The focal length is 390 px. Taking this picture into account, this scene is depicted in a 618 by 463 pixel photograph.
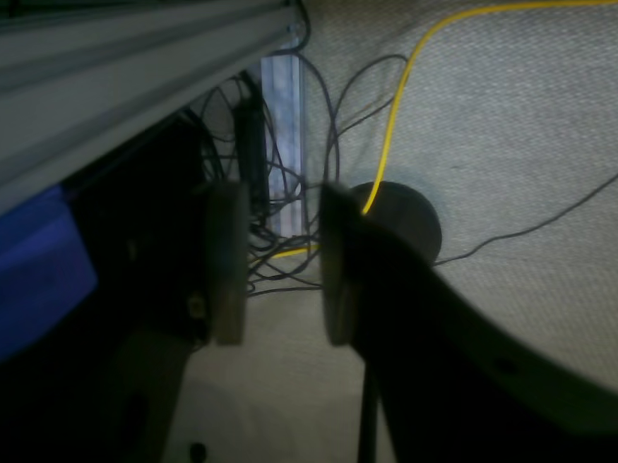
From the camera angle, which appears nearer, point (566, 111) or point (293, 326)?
point (566, 111)

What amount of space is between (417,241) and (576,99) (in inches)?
12.73

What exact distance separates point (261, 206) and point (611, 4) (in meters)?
0.600

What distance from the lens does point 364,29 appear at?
59.8cm

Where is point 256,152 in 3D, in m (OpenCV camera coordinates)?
(-0.095, -0.141, 0.689)

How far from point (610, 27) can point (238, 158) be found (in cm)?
57.8

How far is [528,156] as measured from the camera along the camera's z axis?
2.168ft

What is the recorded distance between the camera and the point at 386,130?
680 millimetres

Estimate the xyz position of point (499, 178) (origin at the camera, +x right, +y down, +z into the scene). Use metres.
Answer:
(0.326, -0.092, 0.691)

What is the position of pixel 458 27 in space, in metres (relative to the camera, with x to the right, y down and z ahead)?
(0.216, -0.298, 0.578)

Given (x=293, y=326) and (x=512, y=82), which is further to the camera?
(x=293, y=326)

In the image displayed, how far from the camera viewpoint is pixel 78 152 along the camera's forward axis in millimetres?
204

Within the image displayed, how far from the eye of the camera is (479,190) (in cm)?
71.0

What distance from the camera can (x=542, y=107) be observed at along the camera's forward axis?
2.027ft

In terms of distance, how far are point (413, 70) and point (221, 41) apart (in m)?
0.383

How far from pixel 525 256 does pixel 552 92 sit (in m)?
0.305

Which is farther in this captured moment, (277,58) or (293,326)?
(293,326)

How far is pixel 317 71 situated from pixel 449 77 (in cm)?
20.8

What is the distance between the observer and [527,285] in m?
0.796

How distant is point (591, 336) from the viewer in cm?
83.6

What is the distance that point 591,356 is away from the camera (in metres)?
0.864
